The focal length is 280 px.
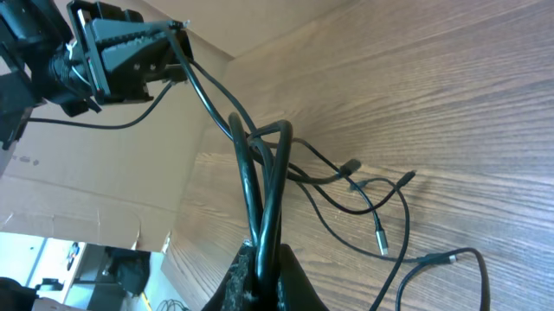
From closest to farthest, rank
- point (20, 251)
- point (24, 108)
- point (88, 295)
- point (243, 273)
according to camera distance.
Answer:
point (243, 273) < point (24, 108) < point (20, 251) < point (88, 295)

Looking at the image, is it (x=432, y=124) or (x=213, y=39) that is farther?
(x=213, y=39)

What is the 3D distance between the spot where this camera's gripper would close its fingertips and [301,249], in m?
0.43

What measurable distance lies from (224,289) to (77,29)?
1.007 feet

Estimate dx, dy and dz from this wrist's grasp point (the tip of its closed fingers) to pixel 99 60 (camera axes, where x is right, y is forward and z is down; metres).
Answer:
(-0.164, 0.167, -0.122)

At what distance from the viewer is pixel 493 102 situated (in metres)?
0.34

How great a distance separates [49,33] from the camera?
0.30m

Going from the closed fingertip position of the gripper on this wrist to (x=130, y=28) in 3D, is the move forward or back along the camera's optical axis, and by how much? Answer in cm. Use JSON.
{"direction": "forward", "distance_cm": 16.2}

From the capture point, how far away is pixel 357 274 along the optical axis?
403 mm

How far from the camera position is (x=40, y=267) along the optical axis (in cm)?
282.7

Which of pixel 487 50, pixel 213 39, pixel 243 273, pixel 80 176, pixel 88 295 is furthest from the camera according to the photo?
pixel 88 295

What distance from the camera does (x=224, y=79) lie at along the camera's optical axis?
1059 mm

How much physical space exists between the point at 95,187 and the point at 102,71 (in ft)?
2.47

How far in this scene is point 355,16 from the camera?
593mm

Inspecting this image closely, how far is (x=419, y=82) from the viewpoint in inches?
16.77

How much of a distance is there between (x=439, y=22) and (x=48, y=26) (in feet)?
1.70

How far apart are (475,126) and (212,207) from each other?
65.6cm

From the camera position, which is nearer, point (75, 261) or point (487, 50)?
point (487, 50)

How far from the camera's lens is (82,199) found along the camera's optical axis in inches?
33.77

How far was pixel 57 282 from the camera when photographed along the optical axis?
9.153 ft

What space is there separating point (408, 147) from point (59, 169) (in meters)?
0.93

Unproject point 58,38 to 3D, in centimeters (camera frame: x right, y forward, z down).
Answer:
(-23.7, 30.5, -12.7)

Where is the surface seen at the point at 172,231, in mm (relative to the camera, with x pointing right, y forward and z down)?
(-355, 978, 270)

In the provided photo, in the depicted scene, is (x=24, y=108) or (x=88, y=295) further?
(x=88, y=295)

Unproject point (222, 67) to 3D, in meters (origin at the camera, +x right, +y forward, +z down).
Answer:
(-0.203, 1.084, -0.333)

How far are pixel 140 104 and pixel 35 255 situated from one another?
2986 mm

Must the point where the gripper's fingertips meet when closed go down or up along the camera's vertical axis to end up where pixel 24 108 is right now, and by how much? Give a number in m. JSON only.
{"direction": "up", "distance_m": 0.083}
